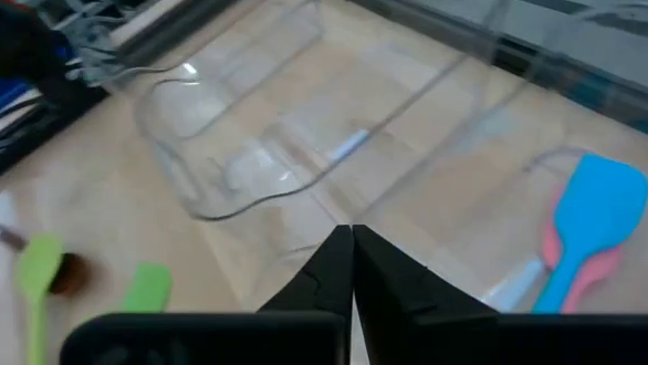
<question>What is the distance between the camera and the spot at column 233, row 106?
(a) 281 mm
(b) 584 mm
(c) 195 mm
(d) 405 mm</question>
<answer>d</answer>
<question>Which is nearer to us in this shot, the spot at column 422, row 183 or the spot at column 252, row 105?
(a) the spot at column 252, row 105
(b) the spot at column 422, row 183</question>
<answer>b</answer>
<question>Looking at this photo, what's the depth of the pink spatula located at column 602, row 267?
(a) 115 mm
(b) 216 mm</question>
<answer>b</answer>
<question>Any idea how far the spot at column 399, row 233 is from the pink spatula located at column 602, row 267?
(a) 122 mm
(b) 75 mm</question>
<answer>a</answer>
<question>Would the spot at column 446, row 290 be more than 100 mm from the camera in this shot?
(a) Yes
(b) No</question>
<answer>b</answer>
